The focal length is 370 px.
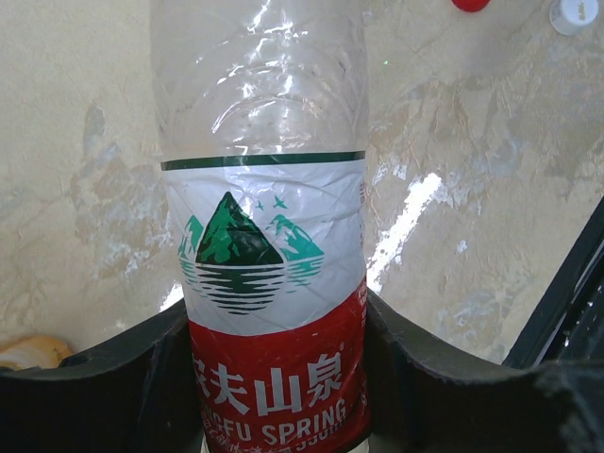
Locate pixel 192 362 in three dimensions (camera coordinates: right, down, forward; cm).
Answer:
(-3.2, 3.8, 10.3)

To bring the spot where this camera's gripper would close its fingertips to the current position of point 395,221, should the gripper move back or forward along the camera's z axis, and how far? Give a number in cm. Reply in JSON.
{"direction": "forward", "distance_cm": 11.2}

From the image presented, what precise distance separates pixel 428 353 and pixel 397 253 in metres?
0.185

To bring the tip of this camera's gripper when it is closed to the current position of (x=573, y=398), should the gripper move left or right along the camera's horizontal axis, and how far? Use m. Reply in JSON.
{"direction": "right", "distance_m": 0.032}

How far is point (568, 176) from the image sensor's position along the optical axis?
0.893ft

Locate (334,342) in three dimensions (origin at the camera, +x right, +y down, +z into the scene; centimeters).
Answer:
(0.7, 2.8, 9.2)

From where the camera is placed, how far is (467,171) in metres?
0.266

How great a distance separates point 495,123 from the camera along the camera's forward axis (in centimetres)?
27.0

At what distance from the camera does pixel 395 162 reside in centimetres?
26.2

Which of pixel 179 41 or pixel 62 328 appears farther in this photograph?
pixel 62 328

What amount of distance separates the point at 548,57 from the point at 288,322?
1.008 ft

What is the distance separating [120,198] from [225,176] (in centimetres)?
19.8

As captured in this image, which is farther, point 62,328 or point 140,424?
point 62,328

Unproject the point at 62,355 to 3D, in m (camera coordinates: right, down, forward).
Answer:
(-0.149, 0.077, 0.222)

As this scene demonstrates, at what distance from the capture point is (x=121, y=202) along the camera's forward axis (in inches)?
9.66

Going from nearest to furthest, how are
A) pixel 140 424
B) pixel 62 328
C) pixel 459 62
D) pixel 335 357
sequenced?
pixel 140 424
pixel 335 357
pixel 62 328
pixel 459 62

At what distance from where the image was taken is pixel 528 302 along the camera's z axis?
26.5 cm

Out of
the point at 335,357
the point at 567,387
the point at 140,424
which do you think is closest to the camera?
the point at 567,387

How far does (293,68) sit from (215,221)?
0.038 m

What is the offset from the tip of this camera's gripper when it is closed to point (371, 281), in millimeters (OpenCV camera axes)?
(52, 12, 108)

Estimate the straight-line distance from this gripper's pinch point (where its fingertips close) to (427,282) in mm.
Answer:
146

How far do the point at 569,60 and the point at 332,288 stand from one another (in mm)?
304

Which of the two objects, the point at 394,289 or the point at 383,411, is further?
the point at 394,289

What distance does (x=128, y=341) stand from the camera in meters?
0.085

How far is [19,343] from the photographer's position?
208mm

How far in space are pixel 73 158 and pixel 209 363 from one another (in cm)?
21.9

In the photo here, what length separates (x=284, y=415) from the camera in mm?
89
